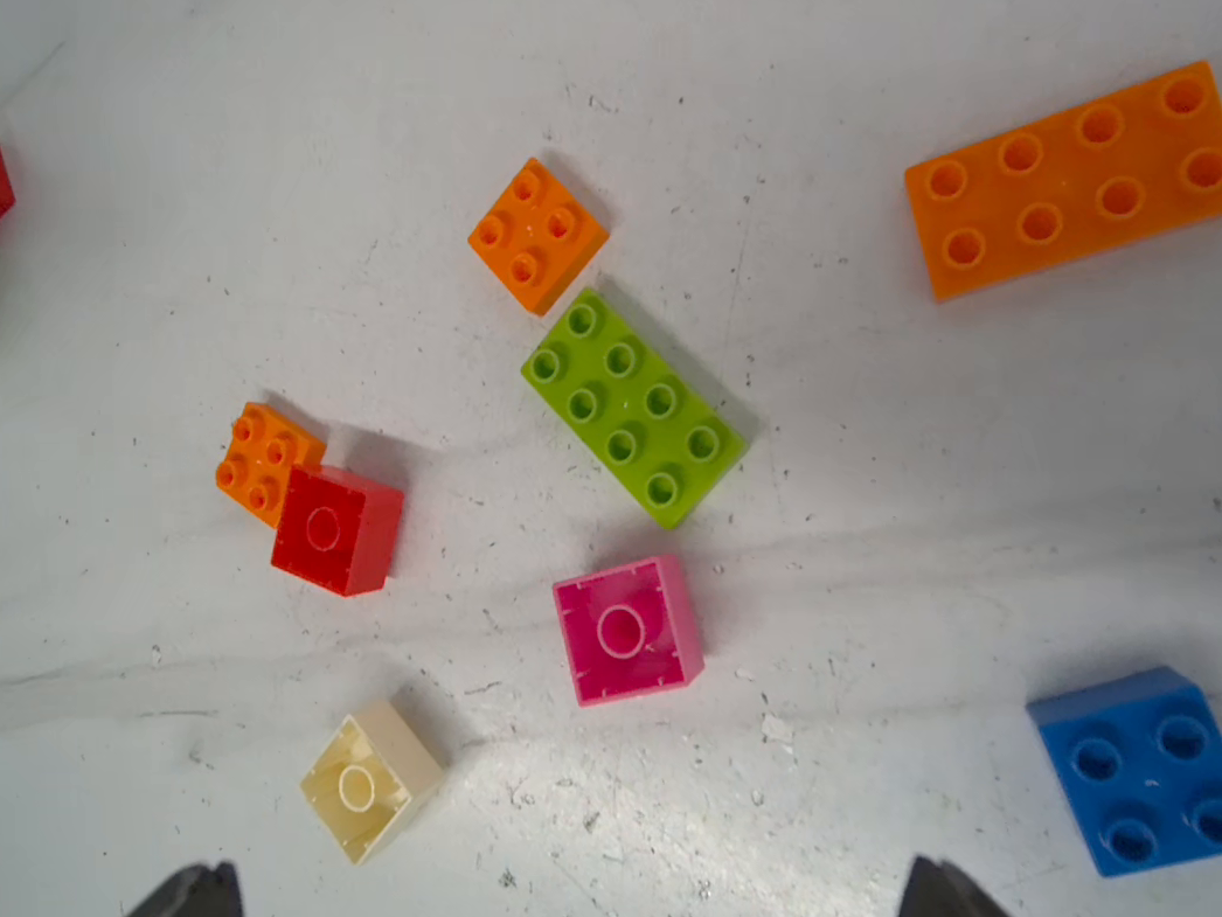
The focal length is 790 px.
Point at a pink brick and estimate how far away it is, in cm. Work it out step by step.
Location: (627, 615)
Edge pixels: (566, 645), (695, 616)
Span in pixels = √((695 − 566)² + (645 − 616)²) = 132 px
Physical span ≈ 3.5 cm
Distance from the camera = focal length × physical span / span in pixels = 790 × 3.5 / 132 = 20.9 cm
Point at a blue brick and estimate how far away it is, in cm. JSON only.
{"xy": [1133, 741], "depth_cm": 16.7}
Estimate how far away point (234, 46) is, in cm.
29.7
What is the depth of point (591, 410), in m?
0.222
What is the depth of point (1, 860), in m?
0.331
